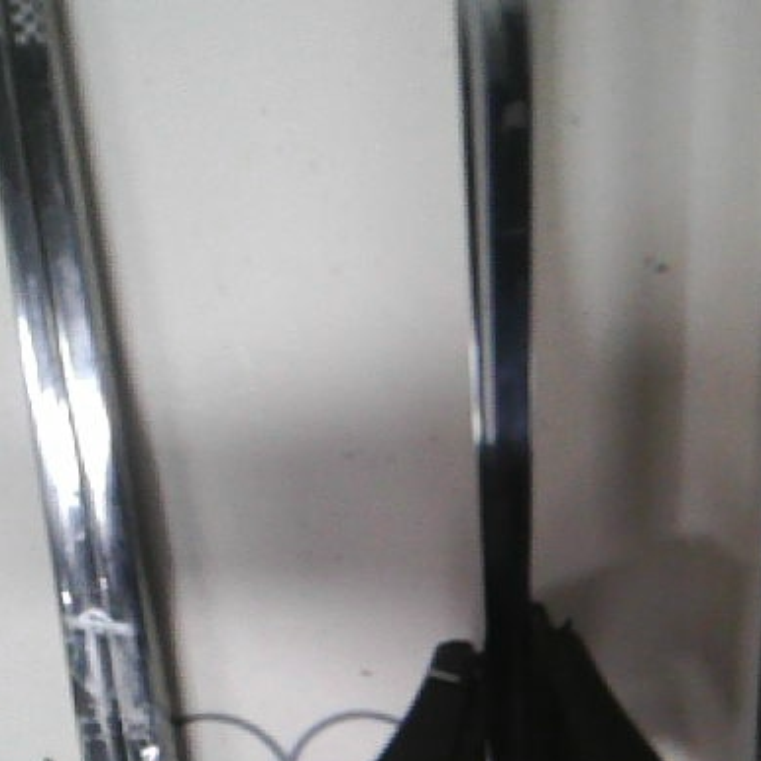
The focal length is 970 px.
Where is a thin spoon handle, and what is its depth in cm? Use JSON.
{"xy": [65, 358], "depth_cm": 12.2}
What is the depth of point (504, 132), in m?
0.110
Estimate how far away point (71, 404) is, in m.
0.124
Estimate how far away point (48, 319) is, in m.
0.121
